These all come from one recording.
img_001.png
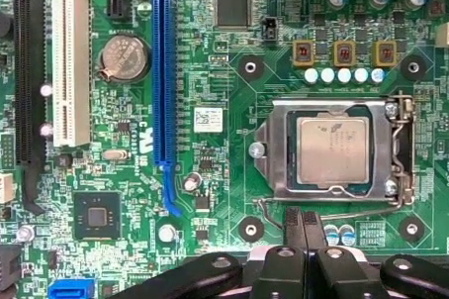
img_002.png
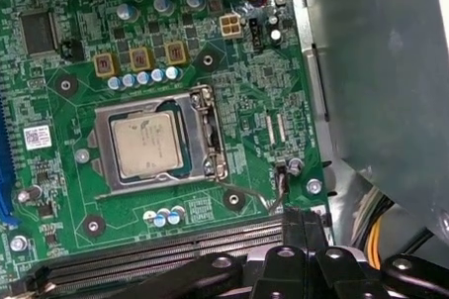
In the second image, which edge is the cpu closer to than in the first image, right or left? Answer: Left.
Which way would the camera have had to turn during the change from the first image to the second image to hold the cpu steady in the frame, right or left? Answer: Left.
